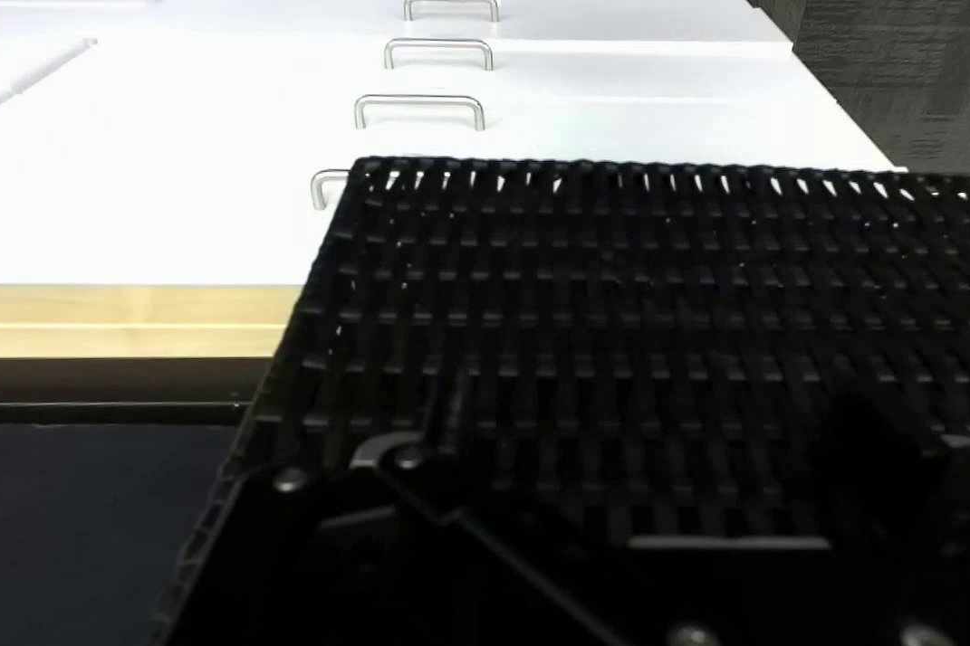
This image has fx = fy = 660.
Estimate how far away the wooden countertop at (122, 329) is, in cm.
37.6
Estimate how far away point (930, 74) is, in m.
1.155
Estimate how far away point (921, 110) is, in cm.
120.0
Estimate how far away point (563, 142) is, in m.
0.559
